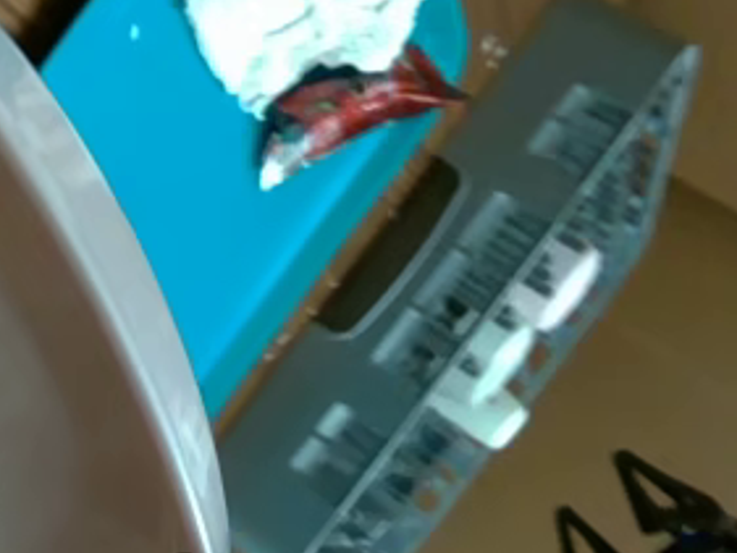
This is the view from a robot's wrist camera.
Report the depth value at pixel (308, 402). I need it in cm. 62 centimeters
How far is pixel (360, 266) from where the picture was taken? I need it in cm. 64 centimeters
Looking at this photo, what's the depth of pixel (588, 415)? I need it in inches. 47 inches
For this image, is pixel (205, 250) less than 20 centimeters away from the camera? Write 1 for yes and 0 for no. 0
